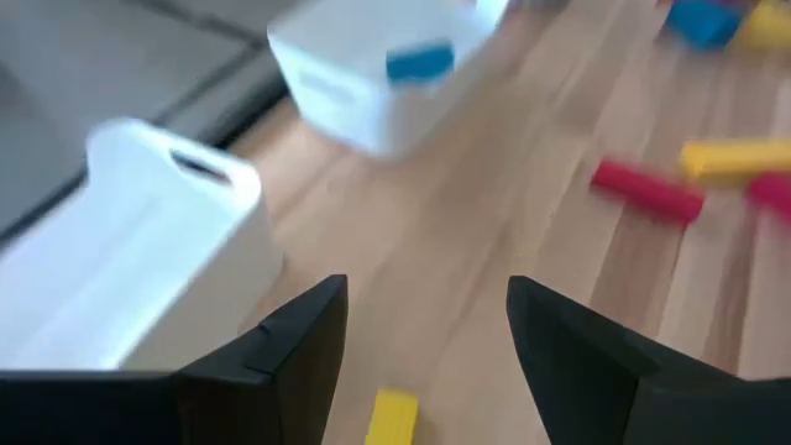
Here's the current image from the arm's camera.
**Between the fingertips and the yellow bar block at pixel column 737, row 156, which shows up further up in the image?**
the yellow bar block at pixel column 737, row 156

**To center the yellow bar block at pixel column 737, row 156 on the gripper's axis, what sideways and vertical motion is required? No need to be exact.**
right 25 cm and up 0 cm

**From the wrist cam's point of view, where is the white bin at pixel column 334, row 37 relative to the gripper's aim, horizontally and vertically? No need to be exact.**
left 7 cm and up 9 cm

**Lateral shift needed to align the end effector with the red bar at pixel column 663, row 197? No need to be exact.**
right 18 cm

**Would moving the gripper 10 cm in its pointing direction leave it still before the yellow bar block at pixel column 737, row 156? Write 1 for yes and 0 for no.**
1

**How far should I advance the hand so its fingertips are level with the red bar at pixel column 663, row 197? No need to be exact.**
about 19 cm

